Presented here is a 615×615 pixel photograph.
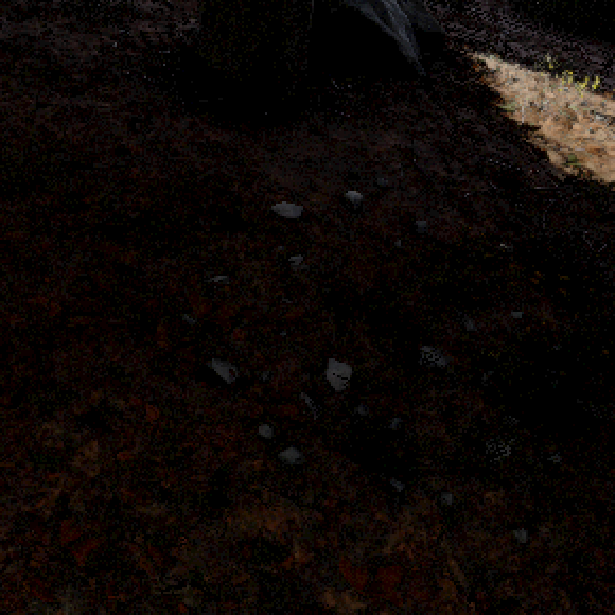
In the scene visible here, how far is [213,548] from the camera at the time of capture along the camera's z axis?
1.74 m

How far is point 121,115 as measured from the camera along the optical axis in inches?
125

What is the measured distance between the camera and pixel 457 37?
19.8ft

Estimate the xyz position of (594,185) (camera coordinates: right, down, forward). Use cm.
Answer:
(149, -62, 369)

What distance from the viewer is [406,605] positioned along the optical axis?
173cm

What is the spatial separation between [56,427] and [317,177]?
5.60ft

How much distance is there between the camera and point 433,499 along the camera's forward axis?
6.36 feet

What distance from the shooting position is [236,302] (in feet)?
7.80

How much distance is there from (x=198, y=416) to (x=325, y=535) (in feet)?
1.71

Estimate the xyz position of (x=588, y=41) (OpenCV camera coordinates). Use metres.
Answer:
(3.04, -2.85, 7.83)

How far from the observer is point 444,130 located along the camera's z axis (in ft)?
13.2

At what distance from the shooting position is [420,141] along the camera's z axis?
378 centimetres

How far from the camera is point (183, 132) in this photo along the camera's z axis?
3.18 m

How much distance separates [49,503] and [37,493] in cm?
5

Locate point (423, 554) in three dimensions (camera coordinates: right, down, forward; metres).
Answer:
(0.32, 0.69, 1.84)
